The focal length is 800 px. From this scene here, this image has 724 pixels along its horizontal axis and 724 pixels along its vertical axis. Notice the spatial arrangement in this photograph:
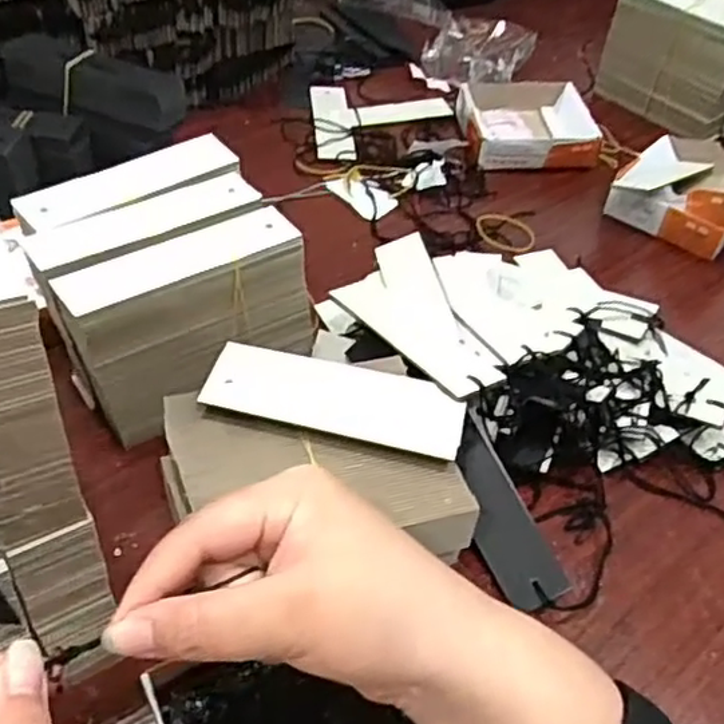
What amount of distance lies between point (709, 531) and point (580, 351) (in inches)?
5.12

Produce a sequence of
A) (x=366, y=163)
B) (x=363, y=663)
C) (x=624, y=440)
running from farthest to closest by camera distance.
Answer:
(x=366, y=163) → (x=624, y=440) → (x=363, y=663)

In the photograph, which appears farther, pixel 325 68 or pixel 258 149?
pixel 325 68

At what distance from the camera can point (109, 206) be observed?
449 mm

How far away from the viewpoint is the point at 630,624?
0.402 m

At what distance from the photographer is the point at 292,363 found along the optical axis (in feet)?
1.383

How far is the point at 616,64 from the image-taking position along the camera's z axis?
0.818 metres

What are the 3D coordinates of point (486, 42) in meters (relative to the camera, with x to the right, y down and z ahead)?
(0.131, -0.335, 0.854)

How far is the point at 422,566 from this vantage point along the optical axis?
0.880 ft

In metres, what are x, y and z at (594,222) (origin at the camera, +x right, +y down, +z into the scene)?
(0.198, -0.118, 0.682)

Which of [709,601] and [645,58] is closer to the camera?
[709,601]

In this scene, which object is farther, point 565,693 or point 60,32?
point 60,32

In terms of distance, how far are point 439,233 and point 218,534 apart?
41.9 centimetres

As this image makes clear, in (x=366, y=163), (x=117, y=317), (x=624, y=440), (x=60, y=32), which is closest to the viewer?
(x=117, y=317)

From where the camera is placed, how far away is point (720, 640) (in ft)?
1.307

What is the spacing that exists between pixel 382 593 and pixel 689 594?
0.799ft

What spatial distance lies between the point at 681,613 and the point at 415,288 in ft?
0.798

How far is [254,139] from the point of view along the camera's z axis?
72.2 cm

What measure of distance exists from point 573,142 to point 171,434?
1.582ft

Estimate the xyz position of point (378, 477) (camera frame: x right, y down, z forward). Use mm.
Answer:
(8, 55, 379)

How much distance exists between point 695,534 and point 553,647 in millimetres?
206

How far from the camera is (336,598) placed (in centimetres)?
24.8

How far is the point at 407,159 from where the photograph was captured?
0.707 meters
